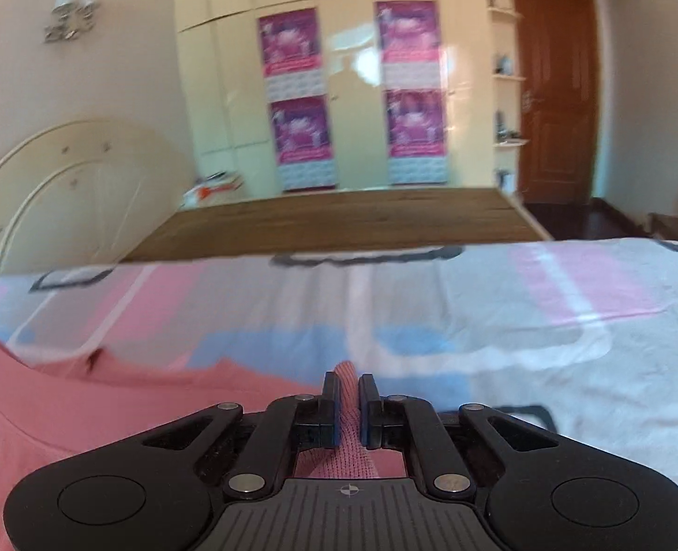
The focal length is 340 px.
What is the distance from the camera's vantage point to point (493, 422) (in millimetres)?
76

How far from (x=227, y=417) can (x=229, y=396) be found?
0.188 meters

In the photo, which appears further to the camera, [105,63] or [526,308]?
[105,63]

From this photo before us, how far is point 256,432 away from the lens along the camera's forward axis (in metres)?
0.074

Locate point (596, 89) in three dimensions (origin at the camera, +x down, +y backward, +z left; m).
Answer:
(-1.683, -2.091, -2.229)

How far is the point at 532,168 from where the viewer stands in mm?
2552

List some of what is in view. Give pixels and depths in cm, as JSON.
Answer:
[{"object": "bed", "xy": [560, 311], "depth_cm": 28.8}, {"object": "door", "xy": [555, 91], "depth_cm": 218.8}, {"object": "garment", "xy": [69, 408], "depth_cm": 23.9}]

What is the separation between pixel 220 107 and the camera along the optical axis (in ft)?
6.969

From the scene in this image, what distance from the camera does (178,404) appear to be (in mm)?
245

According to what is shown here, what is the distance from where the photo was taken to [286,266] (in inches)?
17.03

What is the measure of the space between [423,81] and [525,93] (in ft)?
3.386

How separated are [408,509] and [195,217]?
80.35 inches

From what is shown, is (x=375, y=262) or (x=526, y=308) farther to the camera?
(x=375, y=262)

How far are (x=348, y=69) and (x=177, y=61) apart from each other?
3.958ft

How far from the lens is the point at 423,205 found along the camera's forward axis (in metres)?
1.563

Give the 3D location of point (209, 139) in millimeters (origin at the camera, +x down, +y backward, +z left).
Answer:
(-979, -2243, 931)

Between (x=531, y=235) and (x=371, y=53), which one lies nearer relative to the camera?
(x=531, y=235)

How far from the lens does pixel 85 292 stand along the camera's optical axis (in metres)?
0.461
